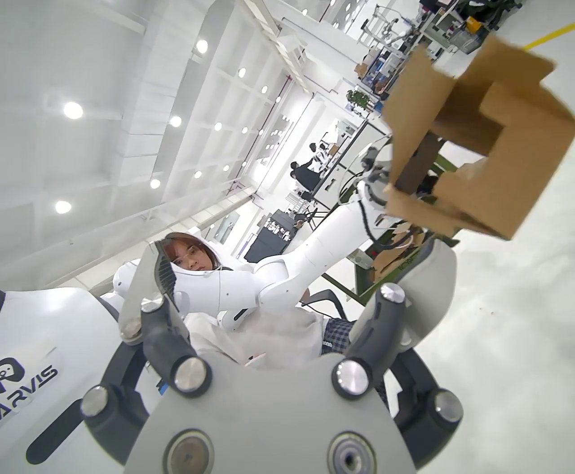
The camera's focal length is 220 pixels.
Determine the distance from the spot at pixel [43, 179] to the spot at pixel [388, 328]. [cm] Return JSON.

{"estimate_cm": 453}

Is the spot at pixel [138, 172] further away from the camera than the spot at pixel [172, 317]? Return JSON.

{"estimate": true}

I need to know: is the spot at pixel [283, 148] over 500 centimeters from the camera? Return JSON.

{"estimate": true}

